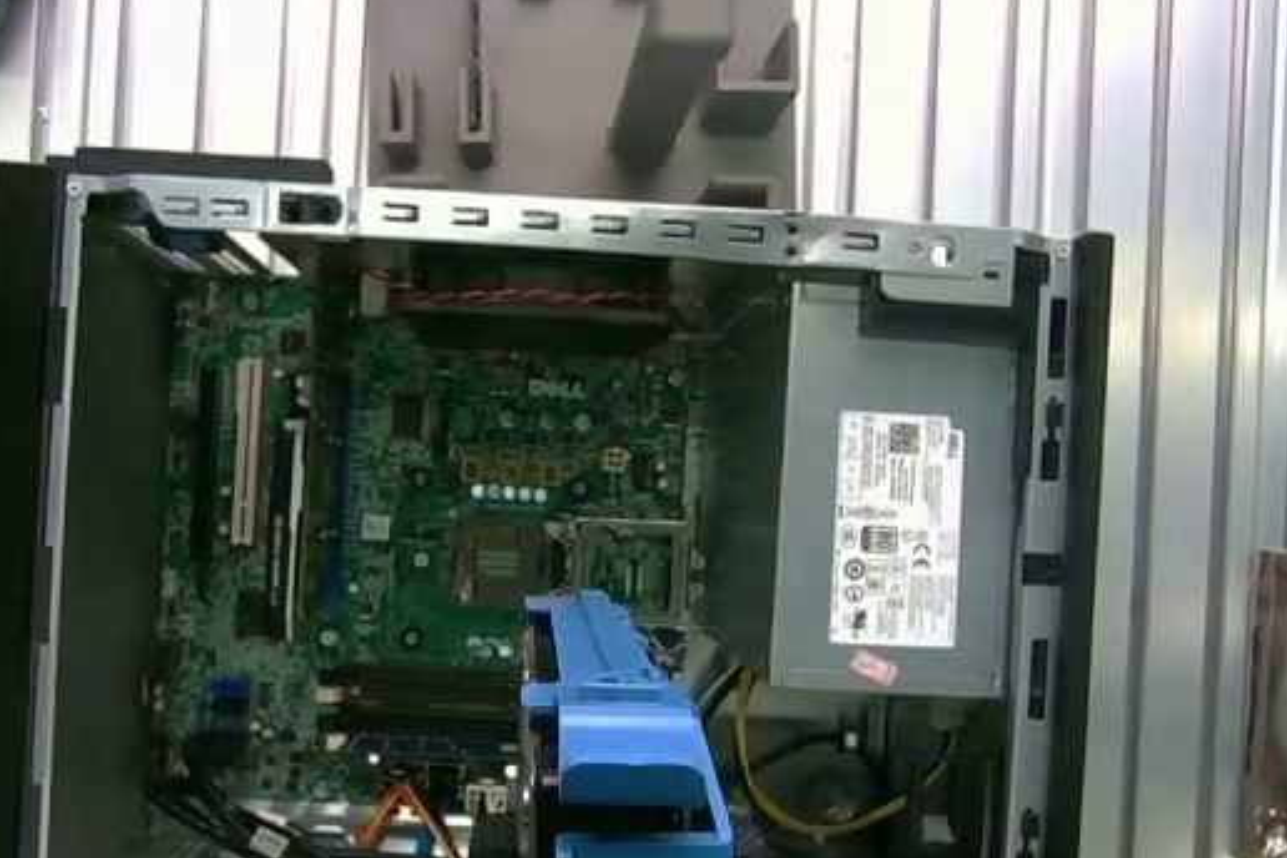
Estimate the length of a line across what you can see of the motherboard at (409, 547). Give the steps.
Actual size ≈ 24.6 cm
Opposite edges: (164, 532), (692, 565)
Apparent size = √((692 - 164)² + (565 - 532)²) = 529 px
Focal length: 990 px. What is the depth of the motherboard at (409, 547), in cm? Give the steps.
Distance from the camera = focal length · actual size / apparent size = 990 · 24.6 / 529 = 46.0 cm
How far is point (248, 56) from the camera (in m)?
0.486
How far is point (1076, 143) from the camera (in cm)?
49.8
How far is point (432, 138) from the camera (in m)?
0.479
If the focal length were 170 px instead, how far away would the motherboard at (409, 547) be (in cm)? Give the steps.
Distance from the camera = focal length · actual size / apparent size = 170 · 24.6 / 529 = 7.9 cm
